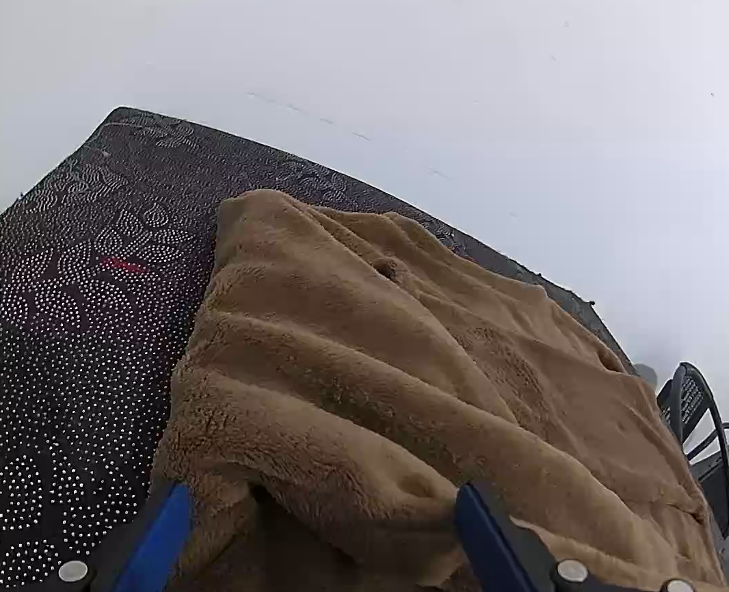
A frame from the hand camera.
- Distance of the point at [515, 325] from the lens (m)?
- About 0.359 m from the camera.
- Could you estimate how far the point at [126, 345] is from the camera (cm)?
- Close to 16.3 cm.
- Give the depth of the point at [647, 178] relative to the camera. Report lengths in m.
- 0.572 m from the camera.
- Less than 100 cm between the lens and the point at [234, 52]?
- Yes.
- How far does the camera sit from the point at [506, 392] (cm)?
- 25.8 cm.
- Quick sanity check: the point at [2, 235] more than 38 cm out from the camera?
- No.
